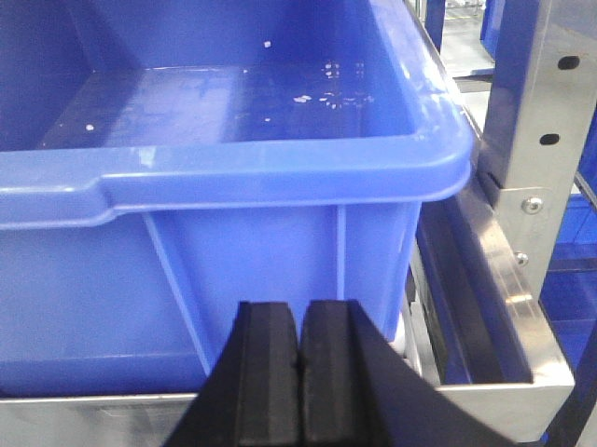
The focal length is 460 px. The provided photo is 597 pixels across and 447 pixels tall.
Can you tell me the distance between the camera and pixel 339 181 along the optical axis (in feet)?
0.47

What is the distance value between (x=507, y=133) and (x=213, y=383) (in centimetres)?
28.8

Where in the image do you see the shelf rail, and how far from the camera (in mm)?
[93, 420], 258 mm

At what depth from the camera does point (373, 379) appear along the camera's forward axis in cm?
8.0

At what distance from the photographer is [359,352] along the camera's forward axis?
0.09 metres

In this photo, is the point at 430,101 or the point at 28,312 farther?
the point at 28,312

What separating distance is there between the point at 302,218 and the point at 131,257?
69 mm

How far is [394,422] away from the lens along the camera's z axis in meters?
0.07

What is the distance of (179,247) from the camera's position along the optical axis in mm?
178

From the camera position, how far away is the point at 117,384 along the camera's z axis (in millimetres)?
253

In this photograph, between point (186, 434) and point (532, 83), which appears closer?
point (186, 434)

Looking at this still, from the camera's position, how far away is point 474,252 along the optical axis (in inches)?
12.21

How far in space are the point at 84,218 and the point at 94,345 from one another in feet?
0.34

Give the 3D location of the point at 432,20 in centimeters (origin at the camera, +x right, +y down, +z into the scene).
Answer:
(26.6, -37.5, 92.9)

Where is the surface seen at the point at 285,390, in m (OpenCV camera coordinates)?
(-0.002, 0.033, 0.084)

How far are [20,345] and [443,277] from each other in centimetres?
26.0

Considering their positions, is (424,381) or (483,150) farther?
(483,150)

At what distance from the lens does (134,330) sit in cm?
21.6
